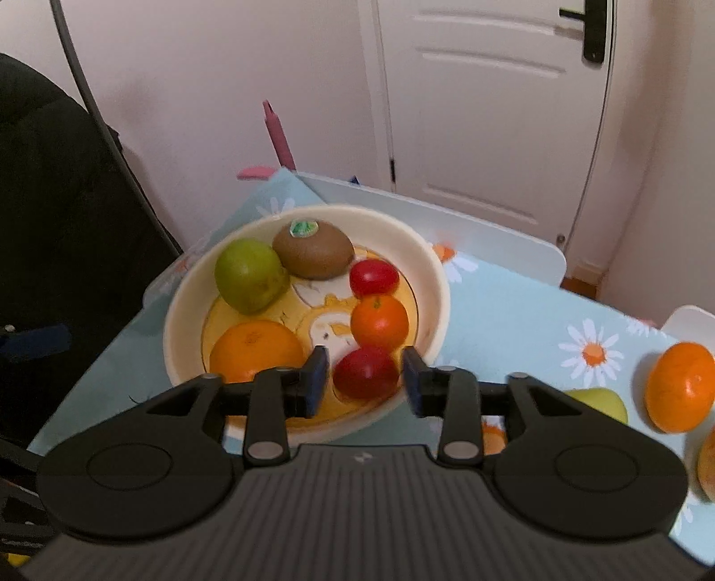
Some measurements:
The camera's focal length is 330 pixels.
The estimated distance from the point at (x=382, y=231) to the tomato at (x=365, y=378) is 14.5 cm.
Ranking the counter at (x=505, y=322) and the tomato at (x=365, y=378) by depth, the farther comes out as the counter.
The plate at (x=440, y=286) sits 20.8 cm from the camera.
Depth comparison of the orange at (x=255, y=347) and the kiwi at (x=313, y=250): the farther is the kiwi.
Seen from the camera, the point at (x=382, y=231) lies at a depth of 26.2 cm.
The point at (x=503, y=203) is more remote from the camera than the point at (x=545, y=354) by 96.3 cm.
